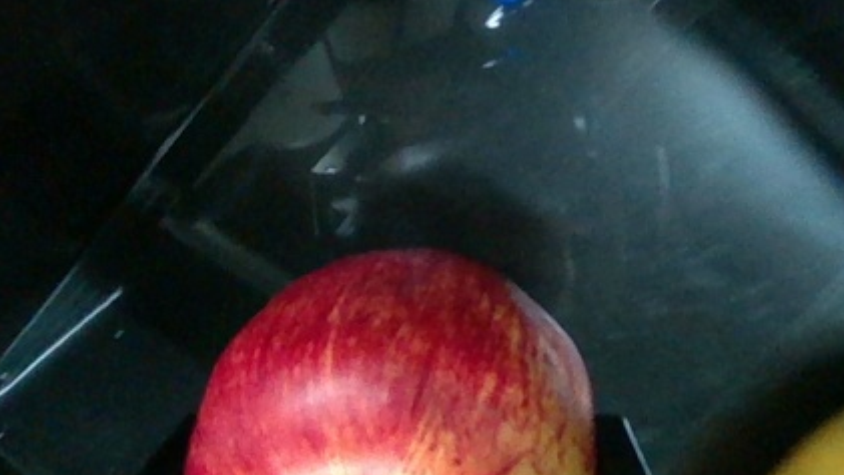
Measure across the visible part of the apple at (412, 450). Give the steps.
Actual span ~ 6.9 cm
Edges: (189, 450), (594, 450)
Apparent span = 594 - 189 = 405 px
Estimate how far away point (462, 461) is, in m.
0.12
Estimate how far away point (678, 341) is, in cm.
19.0
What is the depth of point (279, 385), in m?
0.12
